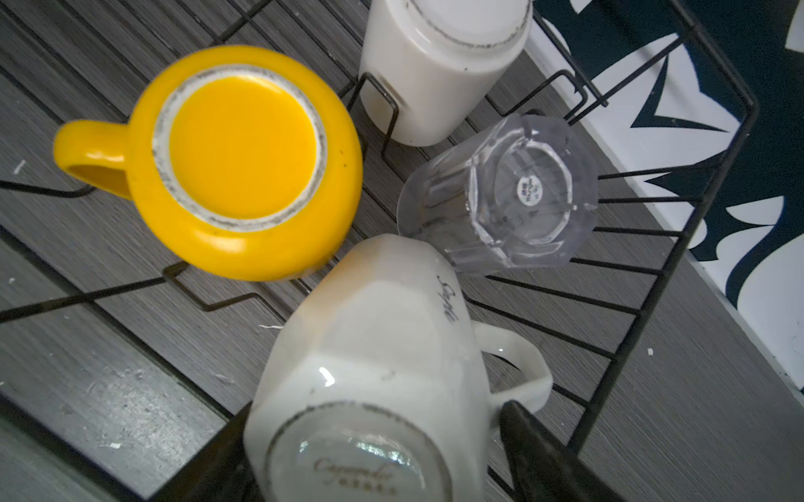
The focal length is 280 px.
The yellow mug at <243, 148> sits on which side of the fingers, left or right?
left

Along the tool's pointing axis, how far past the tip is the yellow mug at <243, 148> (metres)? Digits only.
0.027

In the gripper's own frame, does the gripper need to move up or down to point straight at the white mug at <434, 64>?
up

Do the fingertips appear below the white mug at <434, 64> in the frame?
yes

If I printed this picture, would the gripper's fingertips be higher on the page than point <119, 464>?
yes

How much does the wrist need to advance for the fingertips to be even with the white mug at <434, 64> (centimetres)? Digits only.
9.1

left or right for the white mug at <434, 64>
right

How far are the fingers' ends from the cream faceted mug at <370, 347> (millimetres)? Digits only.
41

